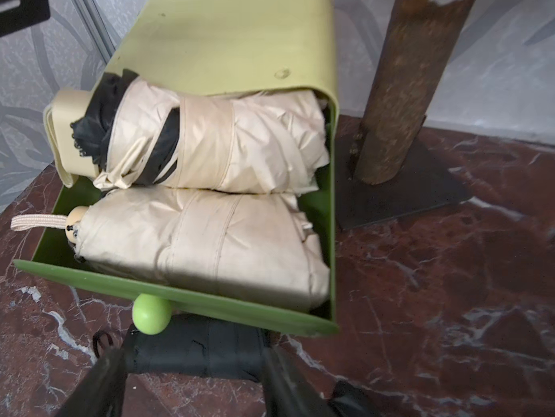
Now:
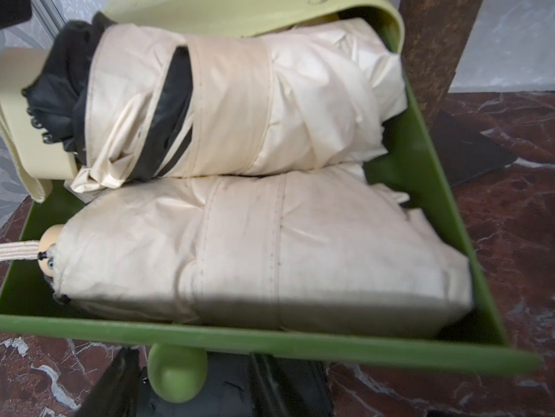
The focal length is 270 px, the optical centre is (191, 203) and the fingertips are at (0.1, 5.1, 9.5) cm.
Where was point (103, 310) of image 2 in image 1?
[107, 270]
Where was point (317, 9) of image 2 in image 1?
[278, 82]
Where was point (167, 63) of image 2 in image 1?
[164, 118]
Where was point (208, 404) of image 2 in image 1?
[177, 354]
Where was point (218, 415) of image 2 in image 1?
[184, 363]
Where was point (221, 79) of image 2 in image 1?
[198, 132]
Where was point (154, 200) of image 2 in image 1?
[149, 202]
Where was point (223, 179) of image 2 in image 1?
[199, 192]
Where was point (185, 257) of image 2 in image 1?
[164, 243]
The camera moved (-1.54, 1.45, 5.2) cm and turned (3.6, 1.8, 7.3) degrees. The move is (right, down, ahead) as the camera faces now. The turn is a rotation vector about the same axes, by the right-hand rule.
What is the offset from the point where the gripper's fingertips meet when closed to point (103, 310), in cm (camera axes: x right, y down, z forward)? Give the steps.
Same point in image 1: (107, 270)
Lens distortion: small
With the camera's turn undone = (107, 270) rotated by (-3.6, -1.8, -7.3) degrees = (107, 300)
Parallax in y = 300 - 310 = -10 px
Pixels from centre = 300 - 203 = 97 px
Depth = (focal length * move down - pixels from centre * move ahead) / parallax = (270 * 1.45 - 97 * 5.2) / (-10) = (391.5 - 504.4) / (-10) = -112.9 / (-10) = 11.3 cm
Right of the camera: about -3.7 cm
Down from the camera: about 4.1 cm
From the fingertips = (right, down, depth) - fingertips = (-3.7, 4.1, 11.3) - (0.1, 5.1, 9.5) = (-3.8, -1.0, 1.8) cm
Is that point where the fingertips would close? no
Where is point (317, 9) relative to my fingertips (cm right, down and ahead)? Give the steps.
Same point in image 1: (278, 82)
Lens distortion: small
With the camera's turn undone = (278, 82) rotated by (-3.6, -1.8, -7.3) degrees = (252, 94)
Parallax in y = 94 - 9 = 85 px
Pixels from centre = 94 - 203 = -109 px
Depth = (focal length * move down - pixels from centre * move ahead) / parallax = (270 * 1.45 - (-109) * 5.2) / 85 = (391.5 - (-566.8)) / 85 = 958.3 / 85 = 11.3 cm
Right of the camera: about 5.3 cm
Down from the camera: about -7.6 cm
From the fingertips = (right, down, depth) - fingertips = (5.3, -7.6, 11.3) - (0.1, 5.1, 9.5) = (5.2, -12.7, 1.8) cm
Is that point where the fingertips would close? no
